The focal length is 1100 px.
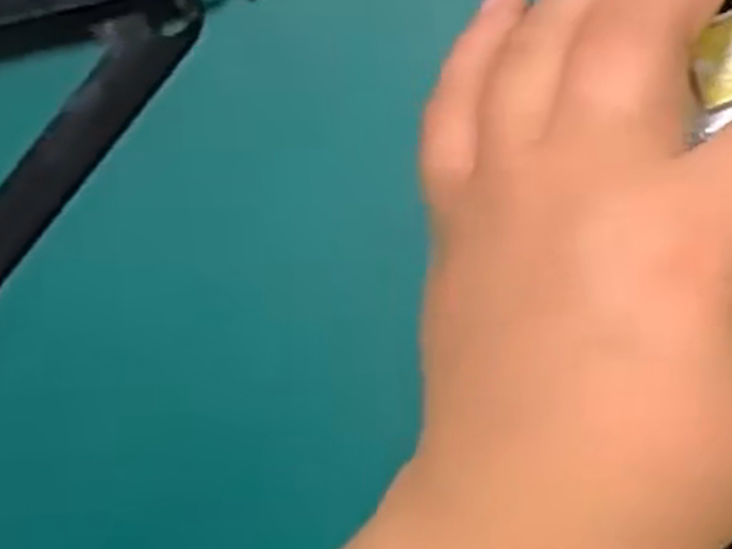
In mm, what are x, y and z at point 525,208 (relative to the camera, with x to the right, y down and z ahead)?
(32, -13, 222)

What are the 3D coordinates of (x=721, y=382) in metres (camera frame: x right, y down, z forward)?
(0.066, 0.021, 0.202)

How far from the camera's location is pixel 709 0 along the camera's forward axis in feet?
0.732

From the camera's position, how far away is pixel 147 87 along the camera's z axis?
31.2 centimetres

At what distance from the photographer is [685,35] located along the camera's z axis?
8.59 inches

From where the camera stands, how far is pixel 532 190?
8.75 inches

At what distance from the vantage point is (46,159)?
32.3 centimetres

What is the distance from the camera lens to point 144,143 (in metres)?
0.322

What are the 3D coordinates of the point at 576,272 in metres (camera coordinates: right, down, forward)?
(0.040, 0.000, 0.209)

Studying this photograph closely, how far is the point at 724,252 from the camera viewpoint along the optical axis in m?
0.199

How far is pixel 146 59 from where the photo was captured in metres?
0.308

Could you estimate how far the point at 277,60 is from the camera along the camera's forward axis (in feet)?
1.026
